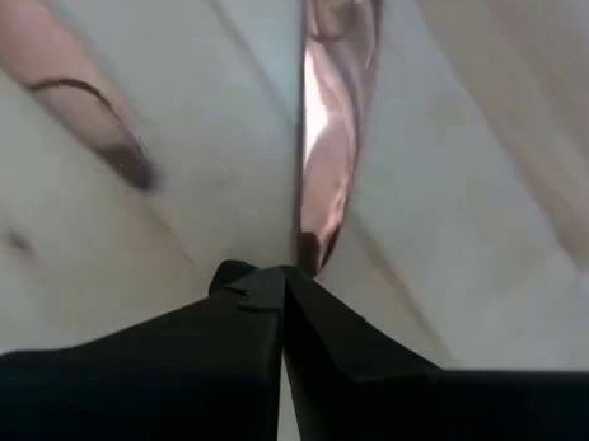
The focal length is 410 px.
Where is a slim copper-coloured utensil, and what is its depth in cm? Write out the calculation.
Location: (341, 9)
Opposite edges: (303, 127), (364, 130)
Apparent span = √((364 - 303)² + (130 - 127)²) = 61 px
Actual span ≈ 1.6 cm
Distance from the camera = focal length × actual span / apparent span = 410 × 1.6 / 61 = 10.8 cm
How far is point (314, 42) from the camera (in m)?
0.105
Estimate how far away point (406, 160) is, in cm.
10.9
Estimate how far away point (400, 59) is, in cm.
10.7
